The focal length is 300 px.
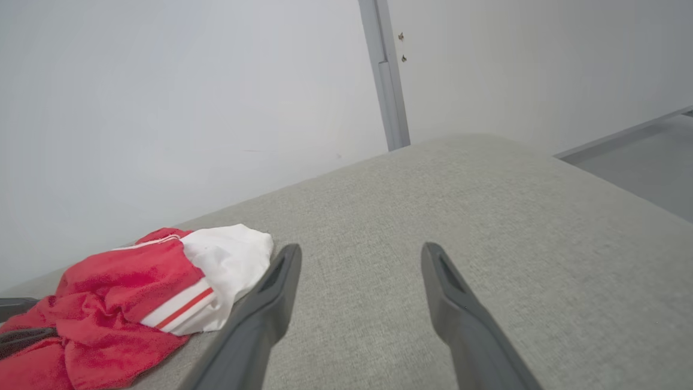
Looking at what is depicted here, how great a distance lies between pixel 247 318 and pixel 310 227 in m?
0.216

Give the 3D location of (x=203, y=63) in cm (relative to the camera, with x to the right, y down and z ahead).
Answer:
(-21.4, -19.8, 44.6)

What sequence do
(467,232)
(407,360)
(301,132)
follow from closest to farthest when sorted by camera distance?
(407,360)
(467,232)
(301,132)

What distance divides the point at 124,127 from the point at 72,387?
0.390 metres

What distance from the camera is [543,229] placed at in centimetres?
22.2

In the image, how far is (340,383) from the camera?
165 millimetres

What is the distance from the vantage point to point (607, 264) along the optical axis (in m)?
0.185

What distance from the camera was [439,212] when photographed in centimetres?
26.7

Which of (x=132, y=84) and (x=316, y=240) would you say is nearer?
(x=316, y=240)

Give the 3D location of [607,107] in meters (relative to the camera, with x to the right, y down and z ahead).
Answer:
(0.712, -0.238, 0.769)

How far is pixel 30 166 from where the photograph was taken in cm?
43.4

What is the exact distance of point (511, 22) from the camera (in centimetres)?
59.7

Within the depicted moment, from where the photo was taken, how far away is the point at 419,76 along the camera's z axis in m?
0.585

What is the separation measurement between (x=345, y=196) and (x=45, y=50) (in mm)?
459

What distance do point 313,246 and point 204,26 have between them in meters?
0.377

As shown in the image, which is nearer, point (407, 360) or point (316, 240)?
point (407, 360)

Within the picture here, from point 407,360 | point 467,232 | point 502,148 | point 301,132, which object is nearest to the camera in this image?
point 407,360

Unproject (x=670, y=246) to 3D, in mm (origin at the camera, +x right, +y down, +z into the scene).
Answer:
(220, 35, 184)

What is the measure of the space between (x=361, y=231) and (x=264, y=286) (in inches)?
7.26

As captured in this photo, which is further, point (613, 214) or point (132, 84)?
point (132, 84)

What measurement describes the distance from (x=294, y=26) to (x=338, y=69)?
93 millimetres

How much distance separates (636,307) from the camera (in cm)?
15.7

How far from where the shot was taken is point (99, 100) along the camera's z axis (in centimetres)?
42.8
